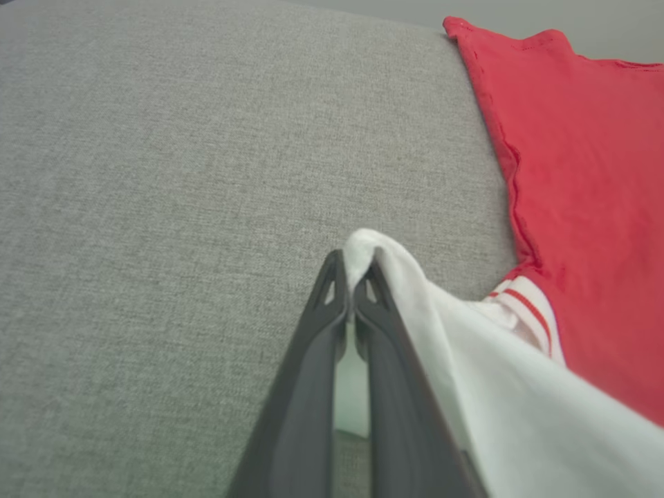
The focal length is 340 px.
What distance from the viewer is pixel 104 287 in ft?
0.399

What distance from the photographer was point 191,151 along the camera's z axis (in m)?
0.161

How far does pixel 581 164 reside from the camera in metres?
0.185

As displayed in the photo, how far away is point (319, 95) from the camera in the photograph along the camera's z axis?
7.71 inches

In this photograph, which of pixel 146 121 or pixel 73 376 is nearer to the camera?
pixel 73 376

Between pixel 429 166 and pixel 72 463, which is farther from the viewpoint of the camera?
pixel 429 166

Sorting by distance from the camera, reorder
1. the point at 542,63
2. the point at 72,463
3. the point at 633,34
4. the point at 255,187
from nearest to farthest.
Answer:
the point at 72,463, the point at 255,187, the point at 542,63, the point at 633,34

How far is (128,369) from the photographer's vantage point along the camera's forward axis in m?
0.109

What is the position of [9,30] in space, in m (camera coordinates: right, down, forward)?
(-0.228, -0.154, 0.220)

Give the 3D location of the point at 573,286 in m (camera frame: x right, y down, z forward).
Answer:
(0.099, 0.015, 0.136)

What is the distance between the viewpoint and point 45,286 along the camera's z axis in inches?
4.70

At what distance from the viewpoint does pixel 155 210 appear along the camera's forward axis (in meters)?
0.141

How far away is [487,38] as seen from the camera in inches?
10.91

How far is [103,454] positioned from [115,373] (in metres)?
0.023

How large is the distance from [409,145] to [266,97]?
8.6cm

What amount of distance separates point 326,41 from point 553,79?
0.176 metres

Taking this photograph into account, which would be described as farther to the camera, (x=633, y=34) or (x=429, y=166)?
(x=633, y=34)

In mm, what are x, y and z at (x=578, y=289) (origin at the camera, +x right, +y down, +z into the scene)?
(101, 17, 135)

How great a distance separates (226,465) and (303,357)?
0.193 ft

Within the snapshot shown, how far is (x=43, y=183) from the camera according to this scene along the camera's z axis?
0.469ft

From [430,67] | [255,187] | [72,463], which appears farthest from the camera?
[430,67]

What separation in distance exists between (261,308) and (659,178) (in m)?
0.235

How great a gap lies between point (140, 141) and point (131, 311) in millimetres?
89
